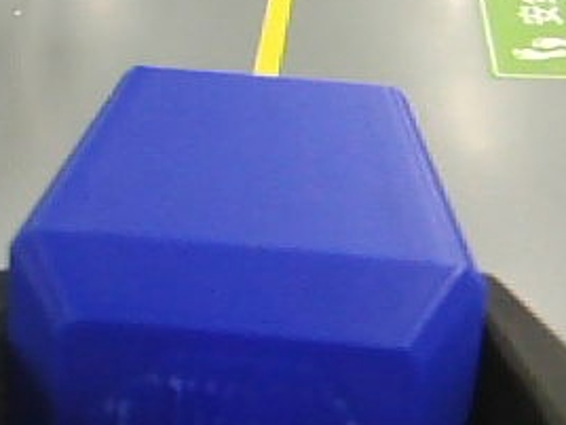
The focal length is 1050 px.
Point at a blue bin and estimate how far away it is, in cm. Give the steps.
Position in the image: (241, 269)
Edge pixels: (11, 347), (475, 351)
Size in pixels = sqrt((475 - 11)**2 + (351 - 347)**2) = 464 px
Actual size ~ 4.3 cm
Distance from the camera = focal length * actual size / size in pixels = 1050 * 4.3 / 464 = 9.7 cm
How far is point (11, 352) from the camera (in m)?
0.098
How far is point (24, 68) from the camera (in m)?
2.303
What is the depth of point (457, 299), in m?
0.096
